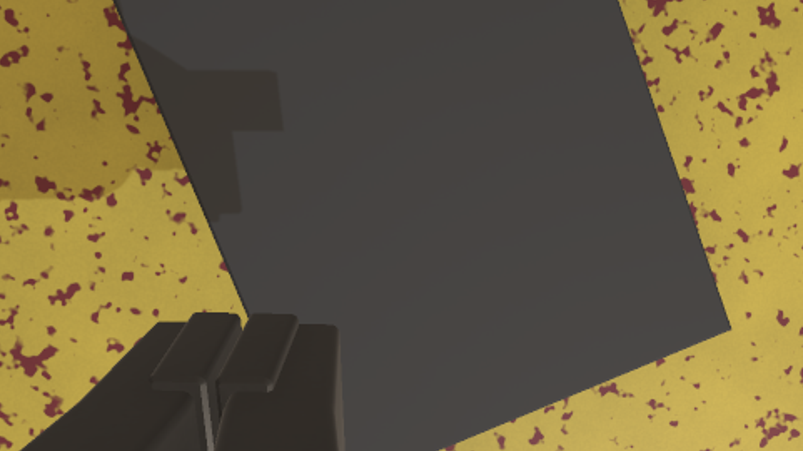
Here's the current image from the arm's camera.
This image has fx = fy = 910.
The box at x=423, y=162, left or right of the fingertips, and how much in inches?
right by 0.7 inches
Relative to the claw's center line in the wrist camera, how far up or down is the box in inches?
up by 0.2 inches
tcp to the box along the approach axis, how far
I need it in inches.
~4.0 inches
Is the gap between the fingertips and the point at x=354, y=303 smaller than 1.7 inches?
no
